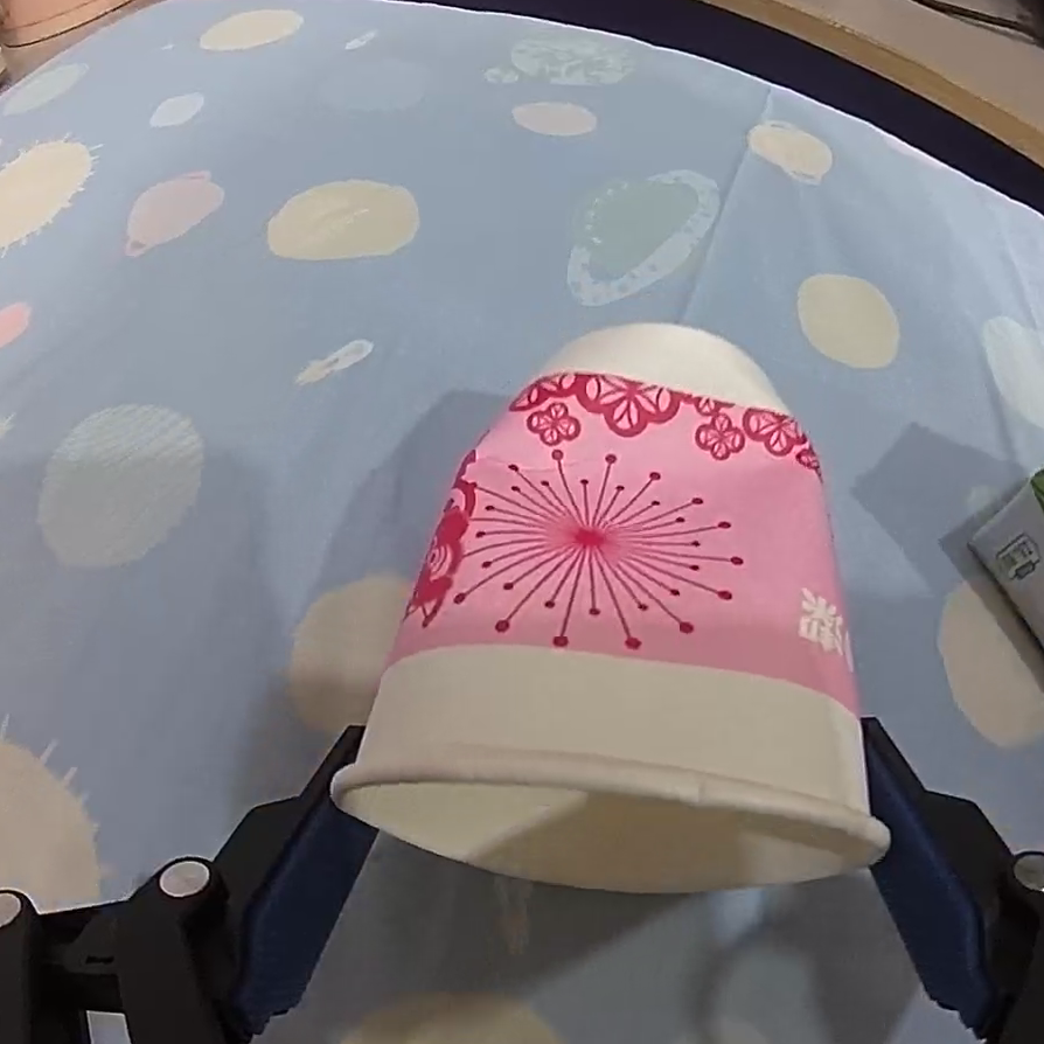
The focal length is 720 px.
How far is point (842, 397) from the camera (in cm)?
18.7
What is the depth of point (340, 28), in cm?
25.2
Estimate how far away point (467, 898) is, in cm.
11.9
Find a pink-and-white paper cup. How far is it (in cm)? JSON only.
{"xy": [620, 696], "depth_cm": 8.0}
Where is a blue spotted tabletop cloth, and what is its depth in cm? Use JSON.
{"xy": [50, 543], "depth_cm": 13.2}
